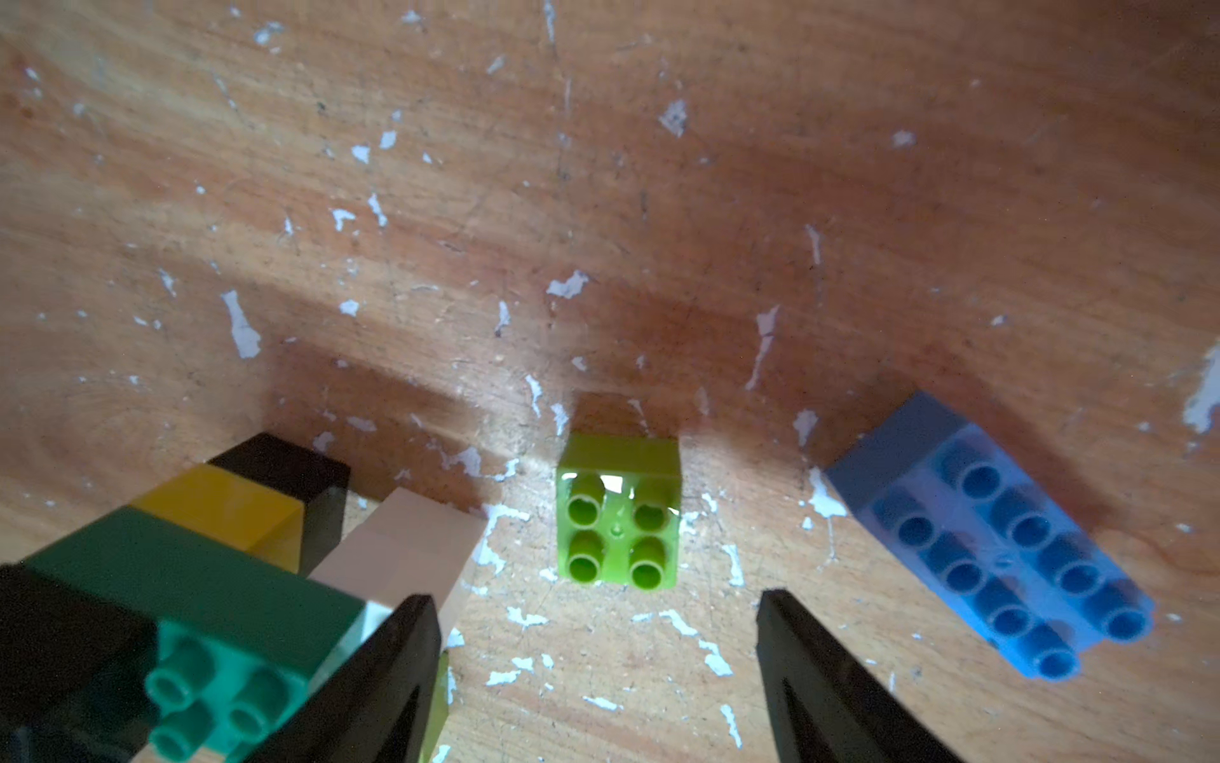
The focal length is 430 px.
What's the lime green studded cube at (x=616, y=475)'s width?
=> 0.031m.
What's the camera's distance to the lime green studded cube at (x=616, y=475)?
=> 0.106m.
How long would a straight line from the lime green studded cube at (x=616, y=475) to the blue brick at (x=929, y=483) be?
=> 0.072m.
